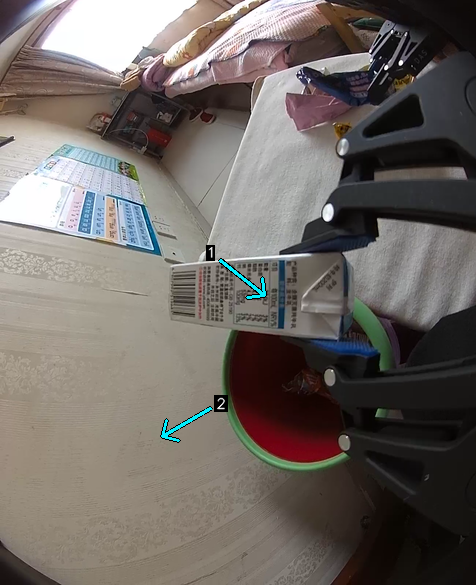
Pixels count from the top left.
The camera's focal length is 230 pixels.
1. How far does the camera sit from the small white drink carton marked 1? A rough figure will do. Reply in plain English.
The depth of the small white drink carton marked 1 is 0.11 meters.
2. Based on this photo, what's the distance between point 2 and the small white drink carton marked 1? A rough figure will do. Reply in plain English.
The small white drink carton marked 1 lies at a distance from point 2 of about 0.33 meters.
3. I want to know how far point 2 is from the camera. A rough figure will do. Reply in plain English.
Along the camera's viewing axis, point 2 is 0.30 meters out.
